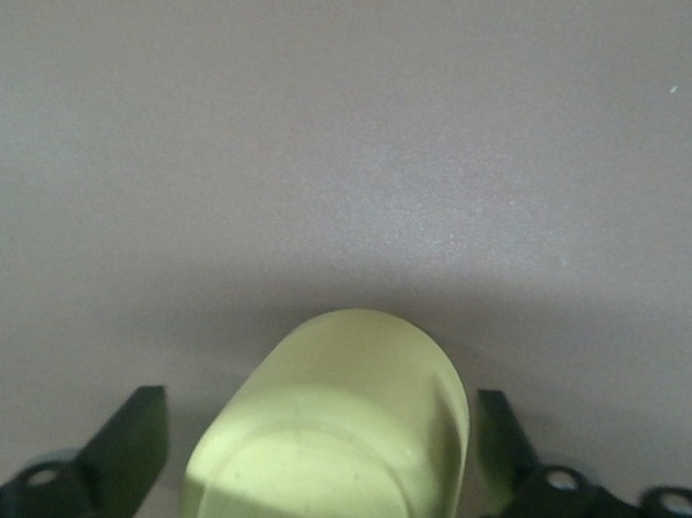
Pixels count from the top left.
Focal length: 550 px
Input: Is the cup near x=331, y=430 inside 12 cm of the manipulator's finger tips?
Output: yes
